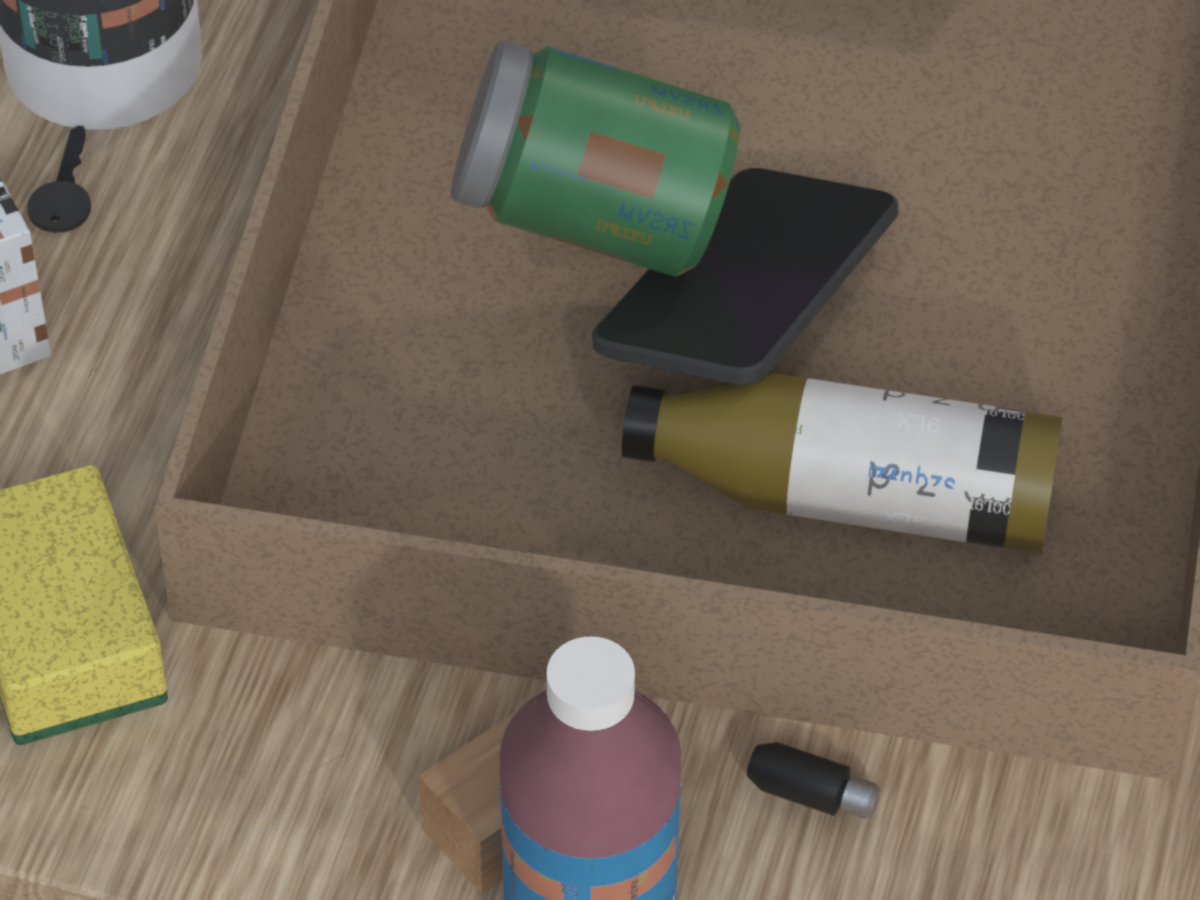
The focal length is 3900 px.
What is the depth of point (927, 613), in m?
1.552
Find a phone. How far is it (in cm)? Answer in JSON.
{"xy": [749, 278], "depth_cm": 160.7}
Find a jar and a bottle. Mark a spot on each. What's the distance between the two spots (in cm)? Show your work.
Jar: pixel (597, 157), depth ~ 155.7 cm
Bottle: pixel (590, 785), depth ~ 134.7 cm
Gap across the image ~ 23.3 cm
Depth gap = 155.7 - 134.7 = 21.0 cm
Straight-line distance = sqrt(gap across the image**2 + depth gap**2) = sqrt(23.3**2 + 21.0**2) = 31.4 cm
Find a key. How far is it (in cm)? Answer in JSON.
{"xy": [62, 193], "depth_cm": 168.6}
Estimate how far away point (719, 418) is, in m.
1.551
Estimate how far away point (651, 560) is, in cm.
156.7
